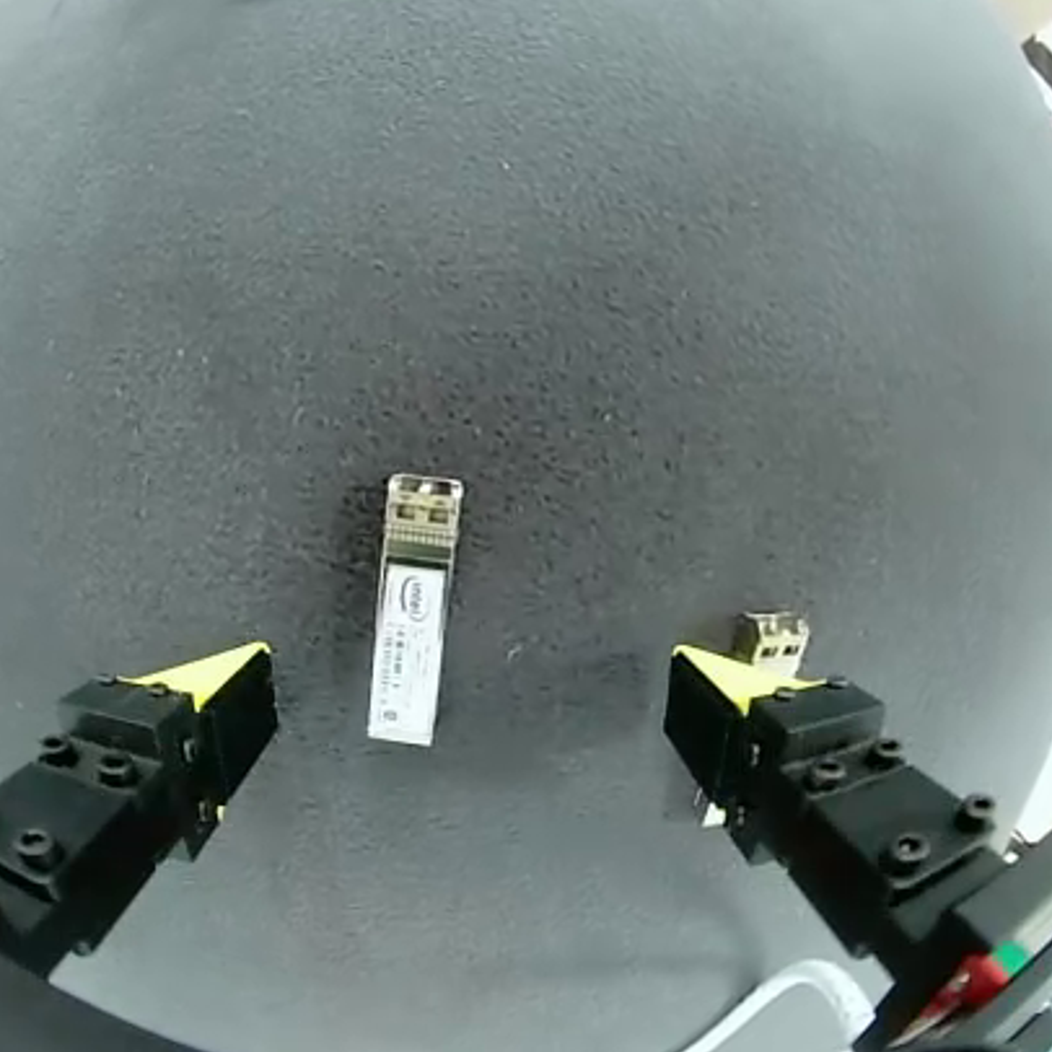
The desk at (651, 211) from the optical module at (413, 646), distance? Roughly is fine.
I get 11 cm.
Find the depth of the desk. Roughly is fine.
The camera is 11 cm from the desk.
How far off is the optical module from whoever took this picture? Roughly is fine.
10 cm.
